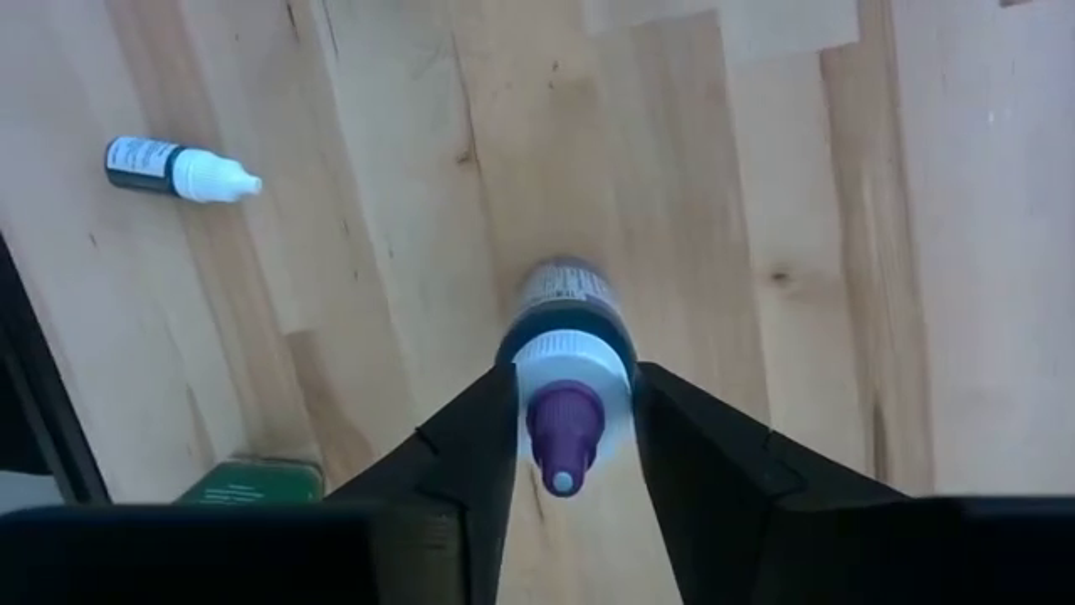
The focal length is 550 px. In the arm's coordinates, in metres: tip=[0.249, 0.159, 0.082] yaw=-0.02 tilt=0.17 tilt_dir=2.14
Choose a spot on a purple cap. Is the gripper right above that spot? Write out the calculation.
Purple cap: at (558, 441)
Spot straight below the gripper: (587, 394)
Error right in the image ≈ -0.005 m
Error up in the image ≈ -0.002 m
Image right, in the arm's axes = (cos(yaw), sin(yaw)) = (cos(-0.02), sin(-0.02)) = (1.000, -0.020)
Image up, in the arm's axes = (-sin(yaw), cos(yaw)) = (0.020, 1.000)
Move = error right * image right + error up * image up = -0.005 * (1.000, -0.020) + (-0.002) * (0.020, 1.000) = (-0.005, -0.002) m
New position = tip + move = (0.249, 0.159) + (-0.005, -0.002) = (0.244, 0.157) m
Length of the move = sqrt((-0.005)^2 + (-0.002)^2) = 0.005 m
Lined up (within 0.02 m)? 0.005 < 0.02, so yes
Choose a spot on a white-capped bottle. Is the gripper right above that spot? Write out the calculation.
White-capped bottle: at (177, 168)
Spot straight below the gripper: (587, 394)
Error right in the image ≈ -0.137 m
Error up in the image ≈ 0.046 m
Image right, in the arm's axes = (cos(yaw), sin(yaw)) = (cos(-0.02), sin(-0.02)) = (1.000, -0.020)
Image up, in the arm's axes = (-sin(yaw), cos(yaw)) = (0.020, 1.000)
Move = error right * image right + error up * image up = -0.137 * (1.000, -0.020) + 0.046 * (0.020, 1.000) = (-0.136, 0.049) m
New position = tip + move = (0.249, 0.159) + (-0.136, 0.049) = (0.113, 0.208) m
Length of the move = sqrt((-0.136)^2 + 0.049^2) = 0.145 m
Lined up (within 0.02 m)? 0.145 >= 0.02, so no
